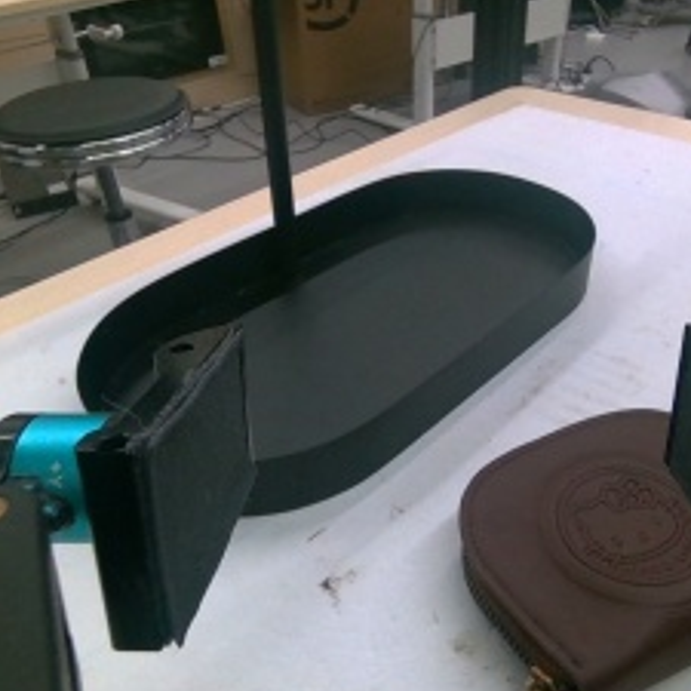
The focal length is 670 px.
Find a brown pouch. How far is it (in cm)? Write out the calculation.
Position in the image: (612, 591)
Edge pixels: (538, 441), (658, 680)
Size in the image = √((658 - 538)² + (680 - 441)²) = 267 px
True size ≈ 8.6 cm
Distance = focal length × true size / size in the image = 670 × 8.6 / 267 = 21.6 cm
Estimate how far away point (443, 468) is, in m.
0.274
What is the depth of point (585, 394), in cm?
30.8
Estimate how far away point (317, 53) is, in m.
2.460
